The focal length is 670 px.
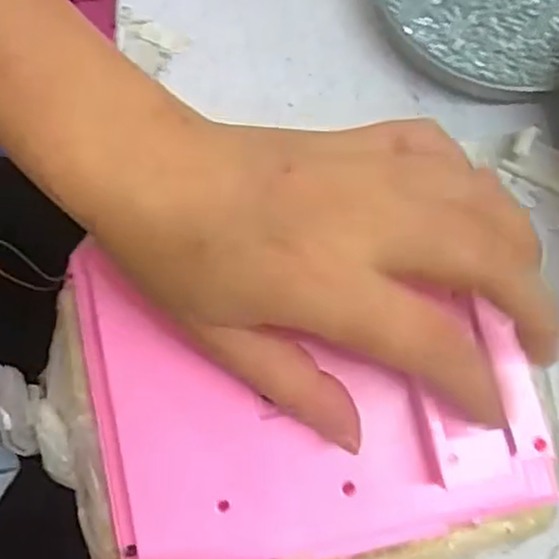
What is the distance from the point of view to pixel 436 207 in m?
0.198

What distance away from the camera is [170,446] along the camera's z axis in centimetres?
24.4

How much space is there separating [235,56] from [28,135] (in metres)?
0.144

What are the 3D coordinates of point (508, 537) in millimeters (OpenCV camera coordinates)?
(85, 96, 260)

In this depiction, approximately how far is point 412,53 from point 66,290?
0.190m

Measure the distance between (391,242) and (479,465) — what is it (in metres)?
0.092

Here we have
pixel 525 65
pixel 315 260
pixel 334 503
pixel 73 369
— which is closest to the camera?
pixel 315 260

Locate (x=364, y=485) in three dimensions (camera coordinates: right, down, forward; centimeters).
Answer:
(3.0, 7.2, 24.3)

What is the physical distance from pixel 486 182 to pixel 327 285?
60 millimetres

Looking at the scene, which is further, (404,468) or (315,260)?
(404,468)

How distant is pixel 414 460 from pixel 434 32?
0.640 feet

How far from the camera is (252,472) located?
24.3 cm

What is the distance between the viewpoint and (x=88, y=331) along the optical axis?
0.867ft

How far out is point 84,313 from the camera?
0.266 meters

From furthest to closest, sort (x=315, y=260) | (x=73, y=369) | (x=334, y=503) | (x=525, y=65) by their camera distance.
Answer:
(x=525, y=65)
(x=73, y=369)
(x=334, y=503)
(x=315, y=260)

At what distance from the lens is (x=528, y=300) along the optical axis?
0.647 ft

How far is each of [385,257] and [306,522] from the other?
0.352ft

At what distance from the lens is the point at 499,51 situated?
30.7 cm

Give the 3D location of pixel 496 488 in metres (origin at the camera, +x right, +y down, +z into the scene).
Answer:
(0.076, 0.073, 0.242)

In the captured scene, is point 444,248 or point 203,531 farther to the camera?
point 203,531

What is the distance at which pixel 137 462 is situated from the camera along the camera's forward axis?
247mm

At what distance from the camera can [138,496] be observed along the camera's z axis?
246 millimetres

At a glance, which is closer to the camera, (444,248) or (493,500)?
(444,248)
